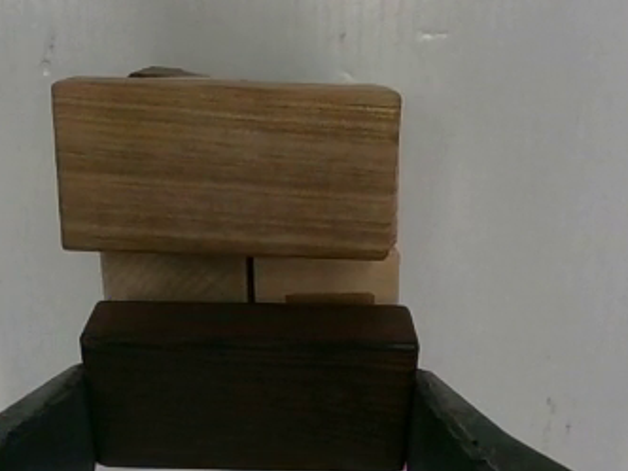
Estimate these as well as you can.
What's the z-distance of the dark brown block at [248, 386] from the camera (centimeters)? 12.9 cm
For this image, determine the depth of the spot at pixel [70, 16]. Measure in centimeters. 19.3 cm
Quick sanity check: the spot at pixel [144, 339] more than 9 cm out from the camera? Yes
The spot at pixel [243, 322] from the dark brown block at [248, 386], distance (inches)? 0.5 in
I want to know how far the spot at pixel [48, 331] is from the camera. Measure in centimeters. 21.5 cm
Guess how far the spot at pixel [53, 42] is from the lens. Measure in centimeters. 19.4 cm
